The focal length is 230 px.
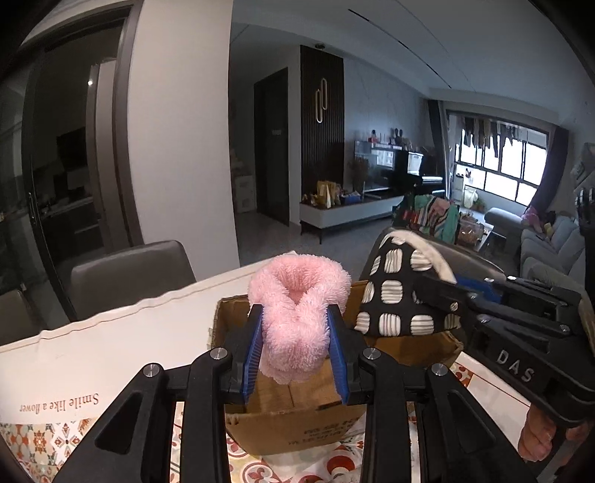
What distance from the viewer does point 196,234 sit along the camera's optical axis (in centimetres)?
130.6

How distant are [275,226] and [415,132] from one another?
10.404ft

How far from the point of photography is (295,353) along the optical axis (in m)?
0.098

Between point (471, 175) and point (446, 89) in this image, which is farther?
point (471, 175)

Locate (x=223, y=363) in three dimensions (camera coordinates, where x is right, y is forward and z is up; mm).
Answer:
(-27, 72, -44)

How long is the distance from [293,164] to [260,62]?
67.19 inches

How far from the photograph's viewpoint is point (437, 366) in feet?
0.208

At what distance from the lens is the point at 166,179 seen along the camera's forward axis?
43.11 inches

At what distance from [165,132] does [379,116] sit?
3.046 m

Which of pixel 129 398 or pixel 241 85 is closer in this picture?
pixel 129 398

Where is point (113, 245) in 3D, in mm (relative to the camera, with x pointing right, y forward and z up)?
(-1211, 1162, -6)

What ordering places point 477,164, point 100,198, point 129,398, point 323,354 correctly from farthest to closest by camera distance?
point 477,164, point 100,198, point 323,354, point 129,398

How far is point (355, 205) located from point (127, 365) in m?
2.627

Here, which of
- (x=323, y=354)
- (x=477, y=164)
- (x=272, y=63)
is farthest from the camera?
(x=477, y=164)

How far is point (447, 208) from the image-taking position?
3.634 ft

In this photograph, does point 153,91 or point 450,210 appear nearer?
point 153,91

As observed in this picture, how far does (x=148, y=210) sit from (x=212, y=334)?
3.905ft

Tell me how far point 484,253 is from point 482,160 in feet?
9.671

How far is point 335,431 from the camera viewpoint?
17.8 cm

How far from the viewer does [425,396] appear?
0.189 feet

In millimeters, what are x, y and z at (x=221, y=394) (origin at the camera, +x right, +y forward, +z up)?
(-26, 62, -51)

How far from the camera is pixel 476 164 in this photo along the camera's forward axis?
149.59 inches

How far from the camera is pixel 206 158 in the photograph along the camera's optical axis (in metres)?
1.195
